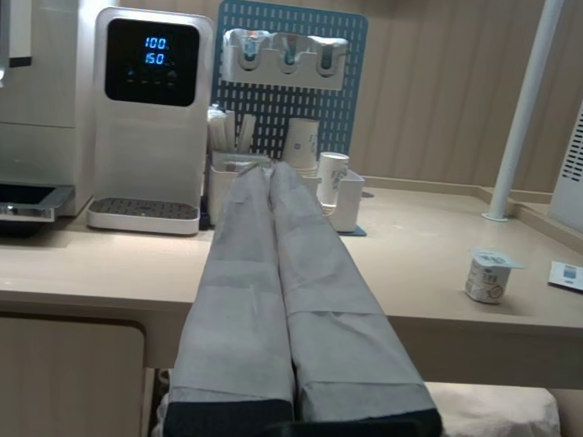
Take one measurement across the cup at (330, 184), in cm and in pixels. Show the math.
True size ~ 9.4 cm
Edges: (327, 205), (335, 153)
Size in pixels = sqrt((335 - 327)**2 + (205 - 153)**2) = 53 px
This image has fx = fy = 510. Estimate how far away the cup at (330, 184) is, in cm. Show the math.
Distance from the camera = focal length * true size / size in pixels = 510 * 9.4 / 53 = 90.5 cm
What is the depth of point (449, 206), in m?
1.214
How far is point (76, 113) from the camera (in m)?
0.809
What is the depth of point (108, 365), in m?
0.647
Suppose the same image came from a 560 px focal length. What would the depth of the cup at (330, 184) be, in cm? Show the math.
Distance from the camera = focal length * true size / size in pixels = 560 * 9.4 / 53 = 99.3 cm
